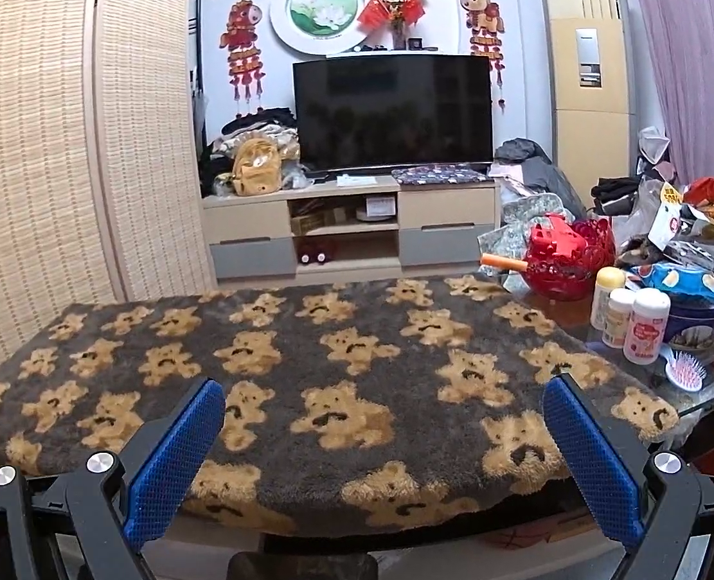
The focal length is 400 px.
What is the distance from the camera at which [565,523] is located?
50.7 centimetres

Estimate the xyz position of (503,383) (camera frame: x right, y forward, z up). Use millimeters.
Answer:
(188, 479, -123)

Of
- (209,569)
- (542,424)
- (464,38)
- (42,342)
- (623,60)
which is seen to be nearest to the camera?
(542,424)

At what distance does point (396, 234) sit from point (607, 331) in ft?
4.775

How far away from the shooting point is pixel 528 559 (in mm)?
516

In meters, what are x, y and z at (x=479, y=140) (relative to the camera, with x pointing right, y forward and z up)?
(0.672, 1.999, 0.824)

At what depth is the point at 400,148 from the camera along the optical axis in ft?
6.604

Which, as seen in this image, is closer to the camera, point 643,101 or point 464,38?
point 643,101

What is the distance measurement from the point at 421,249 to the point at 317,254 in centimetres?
51.8

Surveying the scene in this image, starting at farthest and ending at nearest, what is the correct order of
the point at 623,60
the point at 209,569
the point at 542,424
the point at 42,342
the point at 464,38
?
the point at 464,38 > the point at 623,60 > the point at 42,342 > the point at 209,569 > the point at 542,424

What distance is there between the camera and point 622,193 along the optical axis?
5.020 ft

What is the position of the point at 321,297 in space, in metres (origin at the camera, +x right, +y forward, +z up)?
(-0.072, 0.793, -0.014)

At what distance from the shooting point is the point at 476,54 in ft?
6.391

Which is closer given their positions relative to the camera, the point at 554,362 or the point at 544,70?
the point at 554,362

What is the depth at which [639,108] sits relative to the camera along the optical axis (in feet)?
5.267

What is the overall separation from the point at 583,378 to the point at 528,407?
103mm

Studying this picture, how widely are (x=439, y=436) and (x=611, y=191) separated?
1727 millimetres

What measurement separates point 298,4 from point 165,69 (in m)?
1.264

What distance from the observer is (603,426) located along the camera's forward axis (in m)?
0.080

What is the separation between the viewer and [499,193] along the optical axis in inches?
69.12

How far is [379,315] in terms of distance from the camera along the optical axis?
0.696 meters

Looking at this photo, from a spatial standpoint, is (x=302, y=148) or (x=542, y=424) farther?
(x=302, y=148)

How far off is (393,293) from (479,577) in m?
0.565
